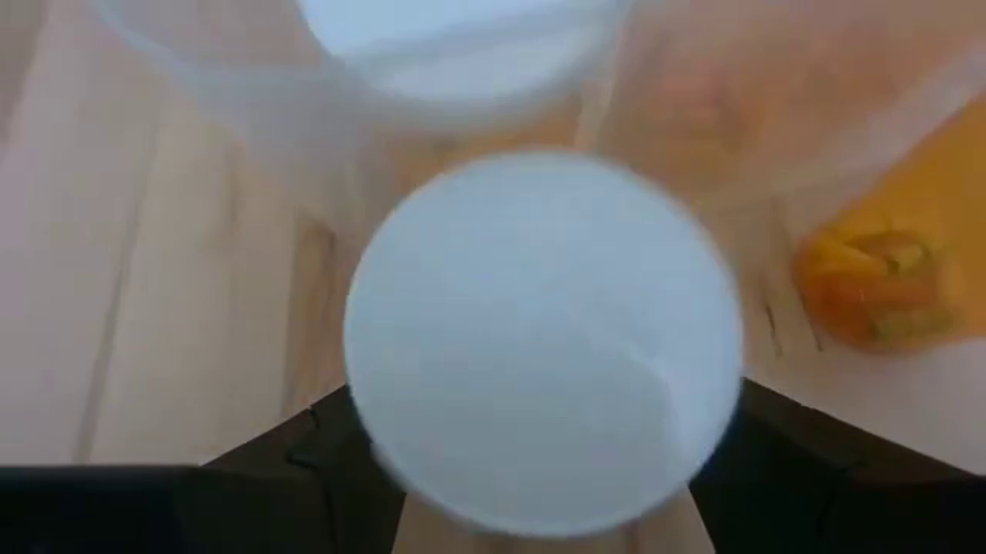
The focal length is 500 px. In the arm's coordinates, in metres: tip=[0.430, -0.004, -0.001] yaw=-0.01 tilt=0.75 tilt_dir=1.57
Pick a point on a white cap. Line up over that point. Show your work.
White cap: pixel (546, 328)
Where the gripper would land: (542, 363)
Offset right in the picture ≈ -0.004 m
Offset up in the picture ≈ -0.006 m, ignoring height (the point only appears above the landing spot because of the viewpoint)
Picture right, in the arm's axes = (cos(yaw), sin(yaw)) = (cos(-0.01), sin(-0.01)) = (1.000, -0.010)
Picture up, in the arm's axes = (-sin(yaw), cos(yaw)) = (0.010, 1.000)
Move = offset right · picture right + offset up · picture up = -0.004 · (1.000, -0.010) + (-0.006) · (0.010, 1.000) = (-0.004, -0.006) m
Target = tip + move = (0.430, -0.004) + (-0.004, -0.006) = (0.426, -0.010) m
Length of the move = √((-0.004)² + (-0.006)²) = 0.007 m
Lined up before the move (within 0.02 m)? 0.007 < 0.02, so yes
